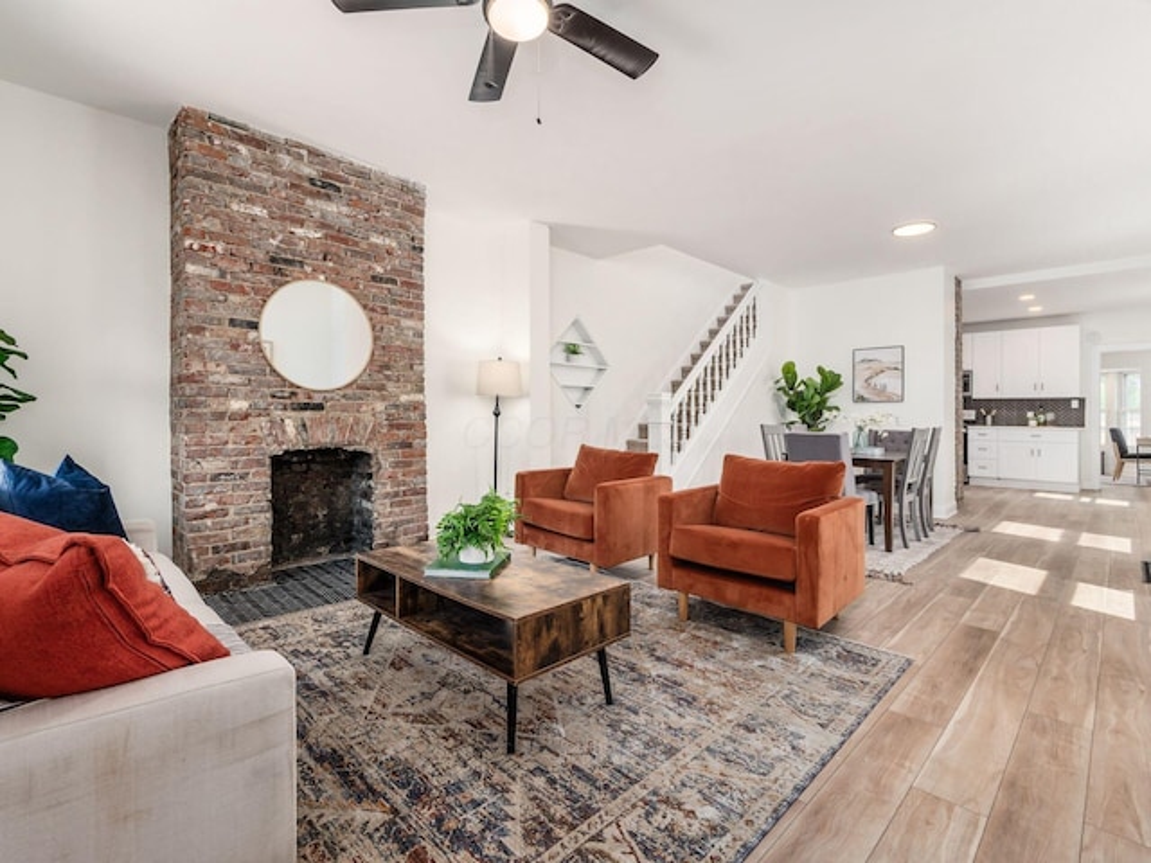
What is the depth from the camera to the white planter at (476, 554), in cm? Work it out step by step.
Edge pixels: (458, 555), (494, 555)
Actual size across the view ~ 14.8 cm
Size in the image = 494 - 458 = 36 px
Focal length ~ 580 px
Distance = focal length * actual size / size in the image = 580 * 14.8 / 36 = 238.4 cm
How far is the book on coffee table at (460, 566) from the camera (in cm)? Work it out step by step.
Edge pixels: (424, 573), (510, 561)
Actual size across the view ~ 34.5 cm
Size in the image = sqrt((510 - 424)**2 + (573 - 561)**2) = 87 px
Distance = focal length * actual size / size in the image = 580 * 34.5 / 87 = 230.0 cm
